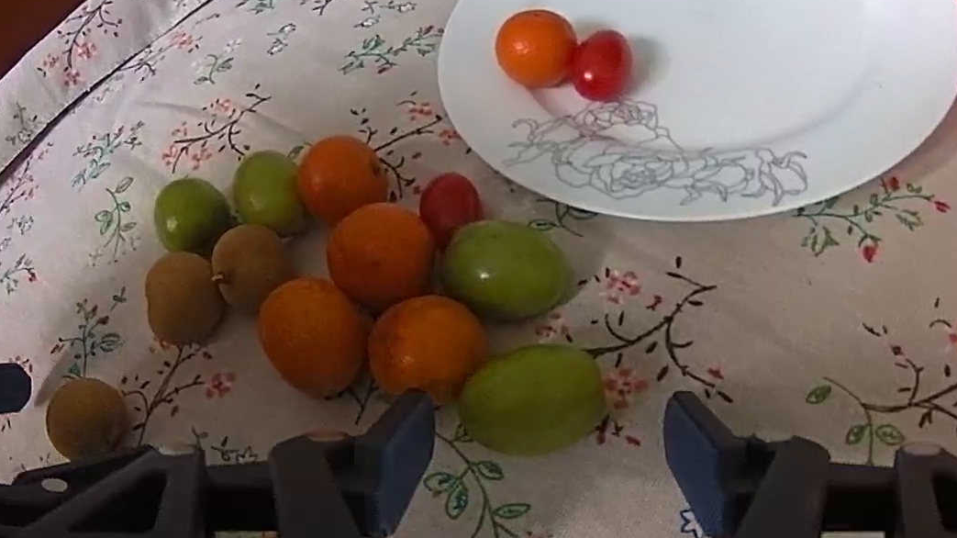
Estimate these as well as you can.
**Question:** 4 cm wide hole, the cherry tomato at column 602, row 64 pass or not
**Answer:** yes

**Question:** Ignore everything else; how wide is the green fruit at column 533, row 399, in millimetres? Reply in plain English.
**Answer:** A gripper closing on the green fruit at column 533, row 399 needs an opening of about 37 mm.

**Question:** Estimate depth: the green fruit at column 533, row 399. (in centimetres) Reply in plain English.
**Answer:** The green fruit at column 533, row 399 lies at roughly 16.2 cm from the camera.

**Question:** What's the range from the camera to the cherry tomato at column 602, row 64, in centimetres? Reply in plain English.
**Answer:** In camera coordinates, the cherry tomato at column 602, row 64 has a depth of 23.3 cm.

